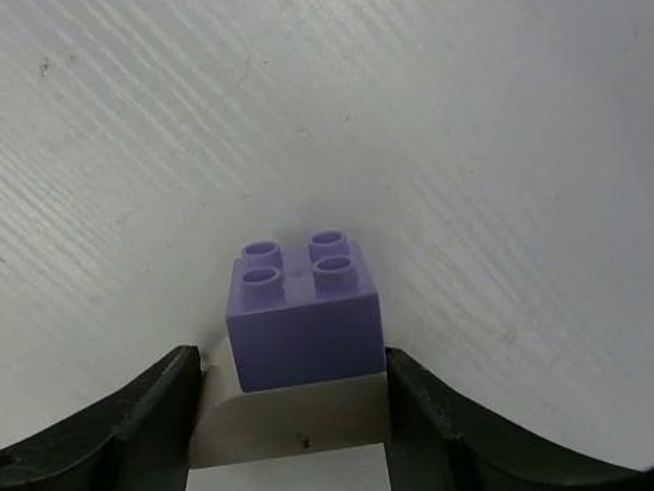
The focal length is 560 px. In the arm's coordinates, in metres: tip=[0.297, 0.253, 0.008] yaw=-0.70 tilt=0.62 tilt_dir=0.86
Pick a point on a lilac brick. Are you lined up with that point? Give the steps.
Lilac brick: at (306, 316)
Spot straight below the gripper: (286, 359)
Gap right in the picture ≈ 0.005 m
Gap up in the picture ≈ 0.022 m
Picture right, in the arm's axes = (cos(yaw), sin(yaw)) = (cos(-0.70), sin(-0.70)) = (0.765, -0.644)
Picture up, in the arm's axes = (-sin(yaw), cos(yaw)) = (0.644, 0.765)
Move = gap right × picture right + gap up × picture up = 0.005 × (0.765, -0.644) + 0.022 × (0.644, 0.765) = (0.018, 0.014) m
Goal = tip + move = (0.297, 0.253) + (0.018, 0.014) = (0.315, 0.267) m
Distance to move = √(0.018² + 0.014²) = 0.023 m
Lined up (within 0.02 m)? 0.023 ≥ 0.02, so no
